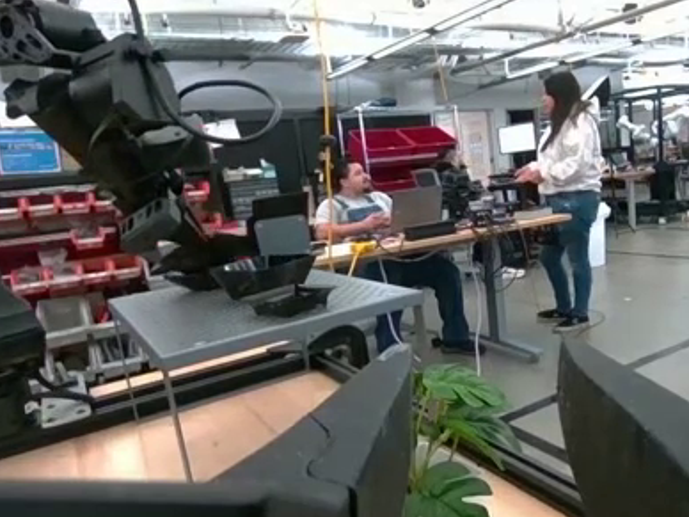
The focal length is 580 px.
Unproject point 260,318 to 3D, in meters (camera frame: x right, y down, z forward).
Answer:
(-0.070, 0.052, 0.509)

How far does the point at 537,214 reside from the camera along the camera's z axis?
298.6 cm

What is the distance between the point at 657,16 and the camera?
15.252 feet

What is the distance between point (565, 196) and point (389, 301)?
111.39 inches

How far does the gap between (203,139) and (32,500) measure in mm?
577

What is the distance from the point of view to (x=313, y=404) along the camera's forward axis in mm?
695

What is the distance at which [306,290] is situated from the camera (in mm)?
588

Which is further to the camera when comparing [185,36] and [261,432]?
[185,36]

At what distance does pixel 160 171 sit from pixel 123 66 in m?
0.116

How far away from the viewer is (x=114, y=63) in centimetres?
49.3

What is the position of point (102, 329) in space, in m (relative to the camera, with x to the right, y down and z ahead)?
(-0.779, 0.233, 1.994)

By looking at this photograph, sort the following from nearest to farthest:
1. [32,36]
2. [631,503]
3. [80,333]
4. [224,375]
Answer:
[631,503] < [32,36] < [224,375] < [80,333]

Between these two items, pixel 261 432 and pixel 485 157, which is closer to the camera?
pixel 261 432

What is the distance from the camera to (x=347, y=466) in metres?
0.062

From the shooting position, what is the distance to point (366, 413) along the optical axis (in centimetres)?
7.5

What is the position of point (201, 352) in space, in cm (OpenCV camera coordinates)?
(-10.3, 6.9, 44.2)

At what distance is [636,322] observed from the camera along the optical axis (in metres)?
3.254

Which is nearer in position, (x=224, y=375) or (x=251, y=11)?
(x=224, y=375)

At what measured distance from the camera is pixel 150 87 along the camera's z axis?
1.682 feet

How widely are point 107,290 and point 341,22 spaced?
10.867 ft

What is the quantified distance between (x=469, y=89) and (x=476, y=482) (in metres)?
4.985

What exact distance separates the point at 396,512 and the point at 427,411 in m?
0.284

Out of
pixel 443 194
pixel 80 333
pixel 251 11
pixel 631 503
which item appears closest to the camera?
pixel 631 503
